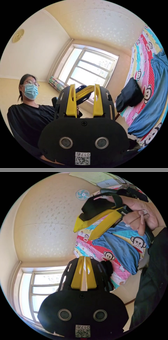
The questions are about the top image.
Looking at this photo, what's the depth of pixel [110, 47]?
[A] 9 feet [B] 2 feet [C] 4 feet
C
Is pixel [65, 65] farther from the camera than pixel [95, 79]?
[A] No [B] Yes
B
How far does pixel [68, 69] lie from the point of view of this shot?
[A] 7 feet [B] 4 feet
A
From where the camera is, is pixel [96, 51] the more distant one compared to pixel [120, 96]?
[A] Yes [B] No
A
